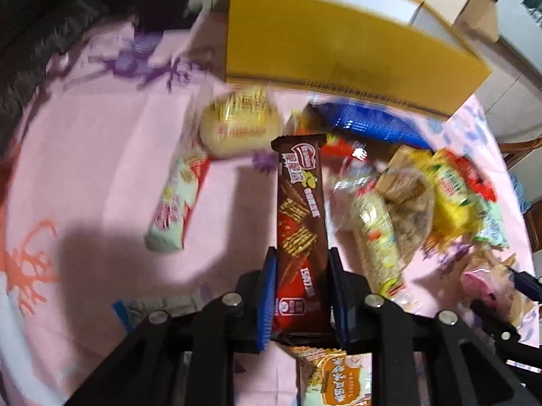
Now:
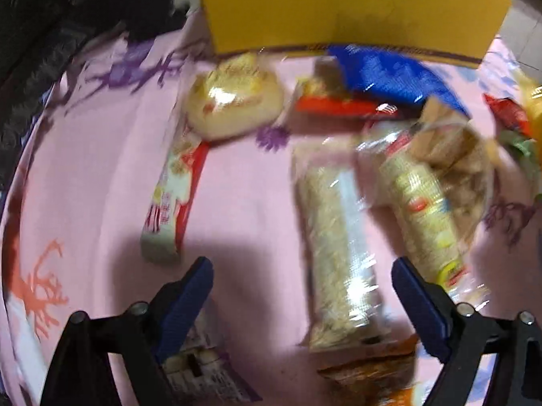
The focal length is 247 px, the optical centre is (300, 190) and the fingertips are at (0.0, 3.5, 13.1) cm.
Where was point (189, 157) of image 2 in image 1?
[197, 167]
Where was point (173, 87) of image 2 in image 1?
[183, 95]
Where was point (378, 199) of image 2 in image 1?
[344, 225]
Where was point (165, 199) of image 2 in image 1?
[175, 201]
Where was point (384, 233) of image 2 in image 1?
[345, 251]
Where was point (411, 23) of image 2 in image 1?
[396, 78]
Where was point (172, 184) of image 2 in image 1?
[181, 189]
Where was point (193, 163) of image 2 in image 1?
[199, 173]
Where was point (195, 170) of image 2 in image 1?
[200, 179]
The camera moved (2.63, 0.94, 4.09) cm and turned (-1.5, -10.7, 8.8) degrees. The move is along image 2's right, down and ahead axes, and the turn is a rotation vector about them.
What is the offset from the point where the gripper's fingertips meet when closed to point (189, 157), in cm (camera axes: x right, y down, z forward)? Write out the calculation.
Same point in image 1: (197, 167)
Lens distortion: small
Corrected for the turn = (197, 167) rotated by (1.5, 10.7, -8.8) degrees = (245, 174)
Parallax in x = 245 - 189 = 56 px
Pixels from centre = 245 - 300 = -55 px
Depth = (focal length * move right - pixels from centre * move ahead) / parallax = (247 * 2.63 - (-55) * 4.09) / 56 = (649.61 - (-224.95)) / 56 = 874.56 / 56 = 15.6 cm
Right of the camera ~ -7.7 cm
Down from the camera ~ -2.3 cm
Offset = (right, down, depth) - fingertips = (-7.7, -2.3, 15.6) - (0.0, 3.5, 13.1) = (-7.7, -5.8, 2.5) cm
If I closed now, would that point be between the fingertips? no
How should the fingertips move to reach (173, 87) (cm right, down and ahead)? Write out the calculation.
Same point in image 1: (183, 95)
Lens distortion: noticeable, but triangulation still works here
Corrected for the turn = (183, 95) rotated by (1.5, 10.7, -8.8) degrees = (222, 109)
Parallax in x = 222 - 173 = 49 px
Pixels from centre = 222 - 300 = -78 px
Depth = (focal length * move right - pixels from centre * move ahead) / parallax = (247 * 2.63 - (-78) * 4.09) / 49 = (649.61 - (-319.02)) / 49 = 968.63 / 49 = 19.8 cm
Right of the camera ~ -12.1 cm
Down from the camera ~ -9.9 cm
Offset = (right, down, depth) - fingertips = (-12.1, -9.9, 19.8) - (0.0, 3.5, 13.1) = (-12.1, -13.4, 6.7) cm
If I closed now, would that point be between the fingertips? no
